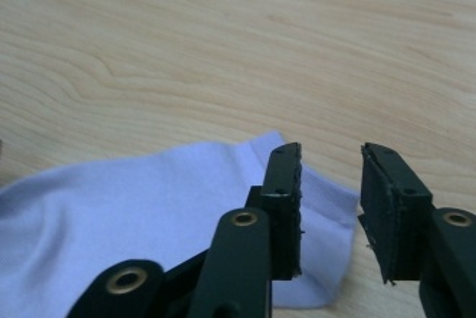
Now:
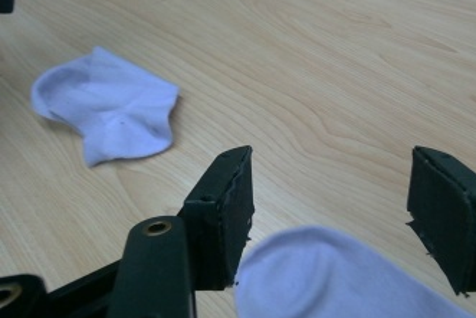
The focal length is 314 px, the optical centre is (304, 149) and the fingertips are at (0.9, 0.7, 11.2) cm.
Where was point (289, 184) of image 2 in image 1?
[57, 133]
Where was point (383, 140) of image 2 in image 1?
[170, 71]
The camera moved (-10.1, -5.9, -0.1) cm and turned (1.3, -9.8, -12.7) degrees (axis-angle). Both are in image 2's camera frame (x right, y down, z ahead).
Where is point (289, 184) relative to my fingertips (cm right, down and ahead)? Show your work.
Match in image 1: (57, 133)
Lens distortion: small
With the camera's turn undone = (57, 133) rotated by (-1.3, 9.8, 12.7) degrees = (142, 99)
Parallax in x = 142 - 289 = -147 px
Pixels from centre = 142 - 304 = -162 px
Depth = (focal length · move right - pixels from centre · move ahead) / parallax = (314 · (-10.1) - (-162) · (-0.1)) / (-147) = (-3171.4 - 16.2) / (-147) = -3187.6 / (-147) = 21.7 cm
Right of the camera = (x - centre x) · depth / focal length = (289 - 304) · 21.7 / 314 = -1.0 cm
Down from the camera = (y - centre y) · depth / focal length = (184 - 149) · 21.7 / 314 = 2.4 cm
Offset = (right, down, depth) - fingertips = (-1.0, 2.4, 21.7) - (0.9, 0.7, 11.2) = (-1.9, 1.7, 10.5) cm
Between the fingers? no
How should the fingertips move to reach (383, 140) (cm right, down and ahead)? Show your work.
Match in image 1: (170, 71)
Lens distortion: small
With the camera's turn undone = (170, 71) rotated by (-1.3, 9.8, 12.7) degrees = (248, 62)
Parallax in x = 248 - 383 = -135 px
Pixels from centre = 248 - 304 = -56 px
Depth = (focal length · move right - pixels from centre · move ahead) / parallax = (314 · (-10.1) - (-56) · (-0.1)) / (-135) = (-3171.4 - 5.6) / (-135) = -3177 / (-135) = 23.5 cm
Right of the camera = (x - centre x) · depth / focal length = (383 - 304) · 23.5 / 314 = 5.9 cm
Down from the camera = (y - centre y) · depth / focal length = (140 - 149) · 23.5 / 314 = -0.7 cm
Offset = (right, down, depth) - fingertips = (5.9, -0.7, 23.5) - (0.9, 0.7, 11.2) = (5.0, -1.4, 12.3) cm
Between the fingers? no
